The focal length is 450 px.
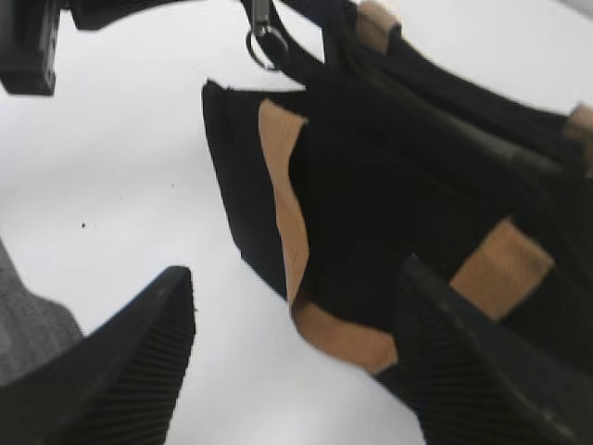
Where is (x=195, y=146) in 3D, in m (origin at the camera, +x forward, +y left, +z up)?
(0.470, 0.107, 0.061)

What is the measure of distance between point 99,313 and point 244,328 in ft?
0.442

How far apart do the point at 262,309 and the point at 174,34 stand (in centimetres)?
35.7

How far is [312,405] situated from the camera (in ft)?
1.109

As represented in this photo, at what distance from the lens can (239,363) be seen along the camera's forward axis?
1.187 feet

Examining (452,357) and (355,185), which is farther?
(355,185)

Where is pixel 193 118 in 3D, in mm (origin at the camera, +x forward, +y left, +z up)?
(487, 113, 94)

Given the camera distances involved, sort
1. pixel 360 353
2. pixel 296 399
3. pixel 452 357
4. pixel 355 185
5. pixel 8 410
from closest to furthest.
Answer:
pixel 8 410, pixel 452 357, pixel 355 185, pixel 360 353, pixel 296 399

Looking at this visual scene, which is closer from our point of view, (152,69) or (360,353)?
(360,353)

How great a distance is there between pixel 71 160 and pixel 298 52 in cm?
35.3

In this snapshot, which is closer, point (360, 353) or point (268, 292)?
point (360, 353)

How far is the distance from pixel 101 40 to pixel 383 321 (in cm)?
50.2

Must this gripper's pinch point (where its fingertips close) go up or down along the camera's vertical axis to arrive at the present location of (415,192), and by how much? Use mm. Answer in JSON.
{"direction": "up", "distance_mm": 32}

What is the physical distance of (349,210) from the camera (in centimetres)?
25.2

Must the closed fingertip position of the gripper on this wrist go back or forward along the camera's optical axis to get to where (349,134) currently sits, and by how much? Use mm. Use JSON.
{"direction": "forward", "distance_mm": 111}

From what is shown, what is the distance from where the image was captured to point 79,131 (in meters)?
0.510

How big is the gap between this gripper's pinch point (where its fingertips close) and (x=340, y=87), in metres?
0.140

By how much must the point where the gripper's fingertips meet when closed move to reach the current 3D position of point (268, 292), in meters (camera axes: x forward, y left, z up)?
(0.263, 0.024, -0.048)

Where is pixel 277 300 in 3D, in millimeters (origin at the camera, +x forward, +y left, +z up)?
(379, 18, -79)

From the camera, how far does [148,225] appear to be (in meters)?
0.438

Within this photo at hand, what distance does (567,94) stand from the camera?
412mm

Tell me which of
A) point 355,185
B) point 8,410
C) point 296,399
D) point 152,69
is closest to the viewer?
point 8,410

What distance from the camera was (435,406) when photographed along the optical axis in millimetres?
93

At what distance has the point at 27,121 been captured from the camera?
532mm

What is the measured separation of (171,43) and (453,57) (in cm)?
32.1

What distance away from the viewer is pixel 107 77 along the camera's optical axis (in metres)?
0.539

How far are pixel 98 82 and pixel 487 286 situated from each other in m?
0.500
